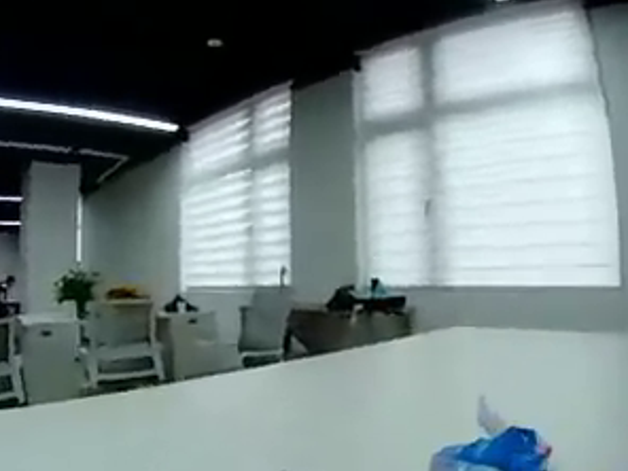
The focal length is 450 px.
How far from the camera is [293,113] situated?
3.490 m

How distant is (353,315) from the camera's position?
2.478 m

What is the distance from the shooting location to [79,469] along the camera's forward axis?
494mm

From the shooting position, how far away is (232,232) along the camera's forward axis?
3.920 m

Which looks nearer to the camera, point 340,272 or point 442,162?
point 442,162

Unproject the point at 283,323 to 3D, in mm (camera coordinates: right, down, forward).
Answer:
(-203, 563, 2856)

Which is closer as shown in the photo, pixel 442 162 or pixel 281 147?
pixel 442 162

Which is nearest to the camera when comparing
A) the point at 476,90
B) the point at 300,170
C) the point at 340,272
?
the point at 476,90

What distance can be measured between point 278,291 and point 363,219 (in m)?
0.768

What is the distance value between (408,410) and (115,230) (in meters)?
5.392

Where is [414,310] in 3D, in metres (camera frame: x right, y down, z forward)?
(0.611, 0.457, 2.665)

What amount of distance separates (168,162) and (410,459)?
474.6cm

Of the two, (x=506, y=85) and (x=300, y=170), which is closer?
(x=506, y=85)

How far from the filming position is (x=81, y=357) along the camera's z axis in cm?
259.9

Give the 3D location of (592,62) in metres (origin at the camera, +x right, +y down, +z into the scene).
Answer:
(1.514, -1.022, 2.031)

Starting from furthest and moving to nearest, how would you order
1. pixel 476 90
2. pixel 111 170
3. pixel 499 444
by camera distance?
1. pixel 111 170
2. pixel 476 90
3. pixel 499 444

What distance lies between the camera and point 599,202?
199.0 cm

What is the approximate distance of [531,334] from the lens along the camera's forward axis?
1.601 meters

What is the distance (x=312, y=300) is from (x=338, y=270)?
0.309 metres

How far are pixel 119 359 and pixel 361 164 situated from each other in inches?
81.07

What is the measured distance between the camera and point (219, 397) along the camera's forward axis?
2.974 ft

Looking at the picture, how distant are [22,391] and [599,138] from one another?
3.558 m

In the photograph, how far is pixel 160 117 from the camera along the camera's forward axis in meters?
4.284
